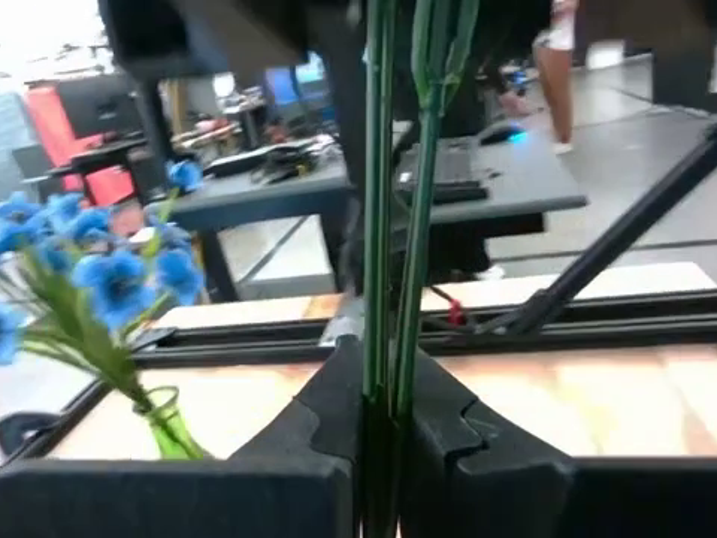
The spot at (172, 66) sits 0.137 m from the camera.
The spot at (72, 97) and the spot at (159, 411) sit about 3.912 m from each other.
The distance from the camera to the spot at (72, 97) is 3.425 m.
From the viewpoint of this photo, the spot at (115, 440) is 0.506 m away.
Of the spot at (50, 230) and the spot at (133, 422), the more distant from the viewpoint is the spot at (133, 422).
